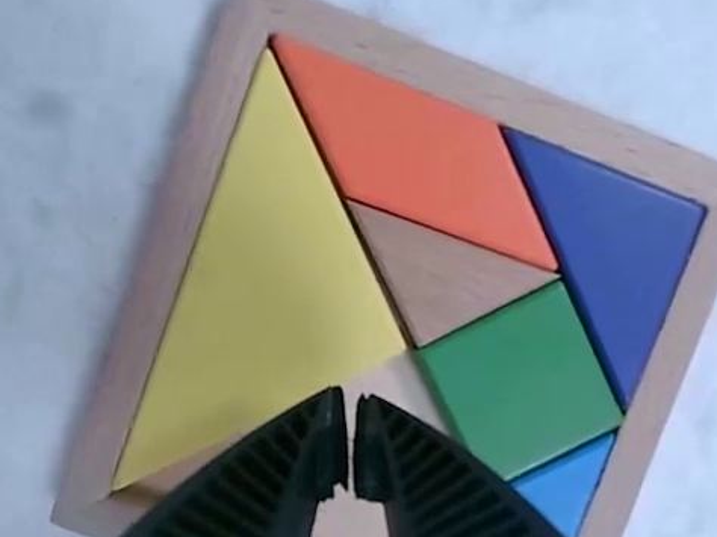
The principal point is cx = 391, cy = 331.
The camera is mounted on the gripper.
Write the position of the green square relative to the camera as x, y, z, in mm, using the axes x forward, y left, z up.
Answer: (153, -30, -11)
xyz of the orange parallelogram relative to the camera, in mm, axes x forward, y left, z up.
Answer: (150, -6, 42)
